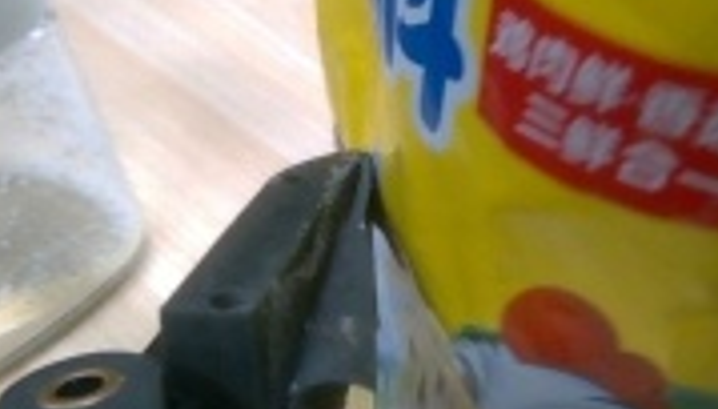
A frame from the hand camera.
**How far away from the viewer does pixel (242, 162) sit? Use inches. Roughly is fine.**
10 in

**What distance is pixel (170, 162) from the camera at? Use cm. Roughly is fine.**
26 cm

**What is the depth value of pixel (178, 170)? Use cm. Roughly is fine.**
26 cm

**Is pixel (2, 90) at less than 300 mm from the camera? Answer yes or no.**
yes

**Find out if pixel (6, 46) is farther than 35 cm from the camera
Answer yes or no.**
no

